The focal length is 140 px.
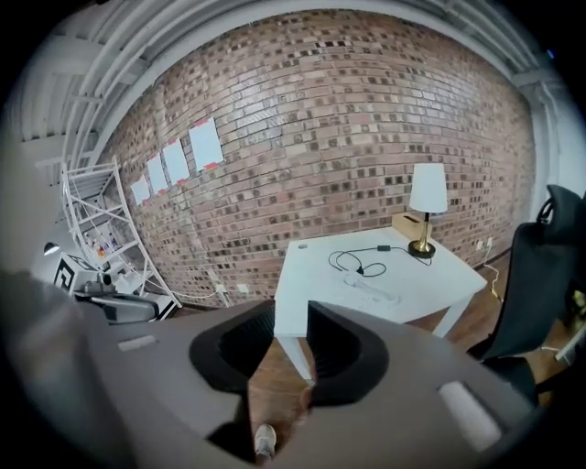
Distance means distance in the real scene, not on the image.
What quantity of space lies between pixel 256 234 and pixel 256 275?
0.351 metres

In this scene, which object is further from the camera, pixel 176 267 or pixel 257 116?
pixel 176 267

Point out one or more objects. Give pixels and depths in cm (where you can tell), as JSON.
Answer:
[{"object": "white power strip", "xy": [372, 288], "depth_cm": 39.0}, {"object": "looped black cord", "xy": [352, 260]}, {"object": "lamp", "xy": [428, 206]}]

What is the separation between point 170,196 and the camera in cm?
86.6

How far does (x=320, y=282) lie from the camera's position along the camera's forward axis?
504 mm

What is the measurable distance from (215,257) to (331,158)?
108.5cm

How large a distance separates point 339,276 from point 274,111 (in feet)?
2.899

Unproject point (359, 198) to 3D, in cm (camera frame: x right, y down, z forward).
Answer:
(39.4, -19.7, 74.5)

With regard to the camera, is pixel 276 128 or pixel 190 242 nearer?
pixel 276 128

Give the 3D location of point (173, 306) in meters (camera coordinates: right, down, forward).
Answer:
(-1.525, 0.962, 1.336)

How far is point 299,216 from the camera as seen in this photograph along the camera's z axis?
32.59 inches

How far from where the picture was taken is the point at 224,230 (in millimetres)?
921

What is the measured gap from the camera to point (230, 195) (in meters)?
0.821

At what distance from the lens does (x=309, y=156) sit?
691 millimetres

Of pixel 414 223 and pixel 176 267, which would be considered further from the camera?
pixel 176 267

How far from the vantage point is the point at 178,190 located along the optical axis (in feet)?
2.755

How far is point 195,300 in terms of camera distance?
132.8cm

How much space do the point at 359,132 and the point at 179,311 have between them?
8.229 feet
